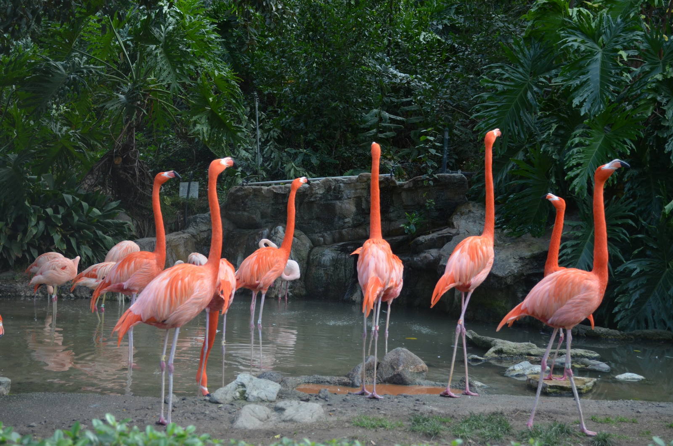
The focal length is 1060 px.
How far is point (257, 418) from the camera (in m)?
5.220
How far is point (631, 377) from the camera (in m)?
6.125
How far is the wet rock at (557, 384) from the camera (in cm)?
583.0
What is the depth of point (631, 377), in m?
6.125
